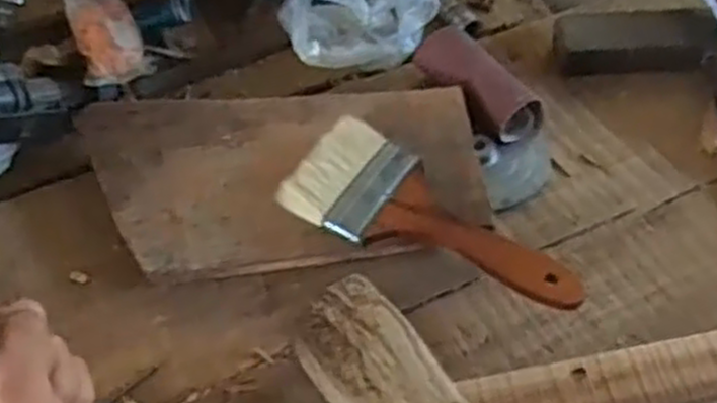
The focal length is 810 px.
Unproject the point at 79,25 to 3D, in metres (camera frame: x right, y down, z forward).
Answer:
(-0.195, -0.123, 0.573)

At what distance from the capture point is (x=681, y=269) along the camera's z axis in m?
0.494

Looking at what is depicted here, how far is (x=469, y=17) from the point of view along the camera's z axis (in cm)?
64.4

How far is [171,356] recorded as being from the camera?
46.7 cm

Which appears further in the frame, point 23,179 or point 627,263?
point 23,179

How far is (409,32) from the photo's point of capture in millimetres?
613

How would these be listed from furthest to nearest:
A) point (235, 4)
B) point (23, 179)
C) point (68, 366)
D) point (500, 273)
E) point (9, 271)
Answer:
point (235, 4)
point (23, 179)
point (9, 271)
point (500, 273)
point (68, 366)

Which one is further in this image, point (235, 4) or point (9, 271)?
point (235, 4)

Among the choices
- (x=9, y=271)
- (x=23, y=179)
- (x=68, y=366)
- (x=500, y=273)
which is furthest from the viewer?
(x=23, y=179)

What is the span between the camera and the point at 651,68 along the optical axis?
60.3 centimetres

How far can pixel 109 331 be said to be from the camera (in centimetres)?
47.4

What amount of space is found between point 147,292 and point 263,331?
0.076 m

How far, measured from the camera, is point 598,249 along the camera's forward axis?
505mm

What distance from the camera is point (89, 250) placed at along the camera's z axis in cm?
51.9

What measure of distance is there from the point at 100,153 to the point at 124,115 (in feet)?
0.118

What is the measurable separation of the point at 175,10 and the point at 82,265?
0.221 meters

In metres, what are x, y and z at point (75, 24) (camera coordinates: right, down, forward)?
(-0.198, -0.123, 0.573)

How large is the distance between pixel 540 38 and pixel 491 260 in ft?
0.785

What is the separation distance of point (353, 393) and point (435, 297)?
0.396 ft

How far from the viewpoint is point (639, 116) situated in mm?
583

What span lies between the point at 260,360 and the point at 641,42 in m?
0.366

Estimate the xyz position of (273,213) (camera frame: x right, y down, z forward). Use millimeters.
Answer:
(-52, 7, 503)

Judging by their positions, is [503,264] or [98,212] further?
[98,212]
